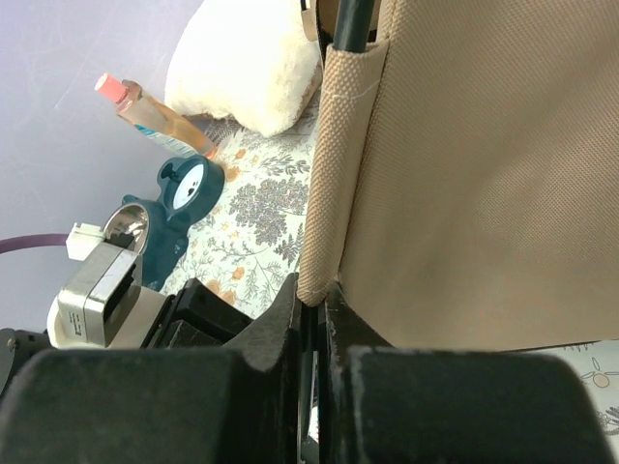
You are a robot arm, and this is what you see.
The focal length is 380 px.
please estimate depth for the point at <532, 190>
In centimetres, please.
About 15.0 cm from the camera.
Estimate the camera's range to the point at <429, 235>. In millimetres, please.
About 156 mm.
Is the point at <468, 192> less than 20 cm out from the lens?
Yes.
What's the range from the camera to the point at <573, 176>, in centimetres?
14.3 cm, roughly.
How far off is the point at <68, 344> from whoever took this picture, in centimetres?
That's 19.9 cm.
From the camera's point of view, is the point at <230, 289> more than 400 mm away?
Yes.
